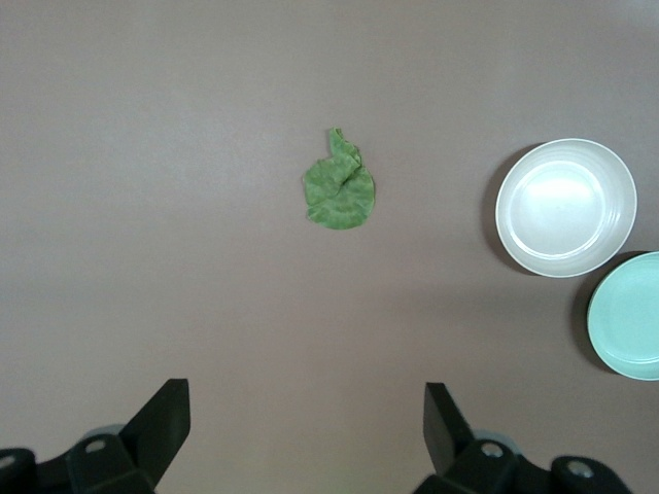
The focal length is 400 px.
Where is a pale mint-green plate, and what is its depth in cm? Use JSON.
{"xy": [630, 317], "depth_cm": 60.0}
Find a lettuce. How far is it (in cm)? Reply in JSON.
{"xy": [340, 190], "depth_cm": 58.5}
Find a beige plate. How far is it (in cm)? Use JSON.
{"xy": [566, 206], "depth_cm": 57.6}
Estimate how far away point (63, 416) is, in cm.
65.7
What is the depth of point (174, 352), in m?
0.635
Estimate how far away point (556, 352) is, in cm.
61.7
